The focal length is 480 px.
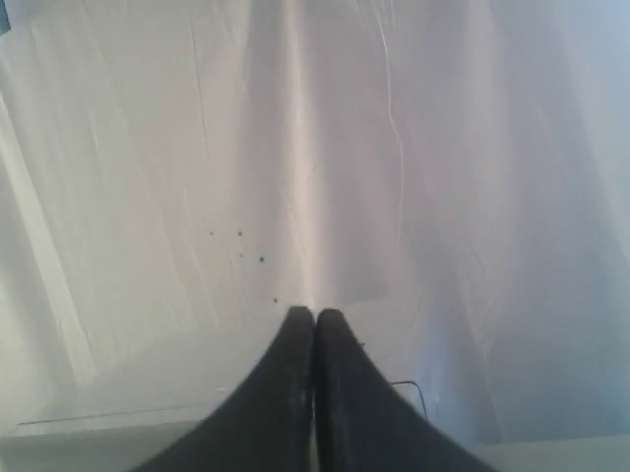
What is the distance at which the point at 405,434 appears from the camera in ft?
0.223

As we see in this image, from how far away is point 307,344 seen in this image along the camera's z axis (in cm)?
9.6

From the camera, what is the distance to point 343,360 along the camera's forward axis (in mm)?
90

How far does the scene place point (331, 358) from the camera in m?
0.091

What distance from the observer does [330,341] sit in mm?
97

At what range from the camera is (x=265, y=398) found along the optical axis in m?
0.076

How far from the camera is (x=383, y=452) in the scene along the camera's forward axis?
2.46 inches

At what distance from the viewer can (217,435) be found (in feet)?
0.217

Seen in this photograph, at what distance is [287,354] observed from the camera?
0.300 feet
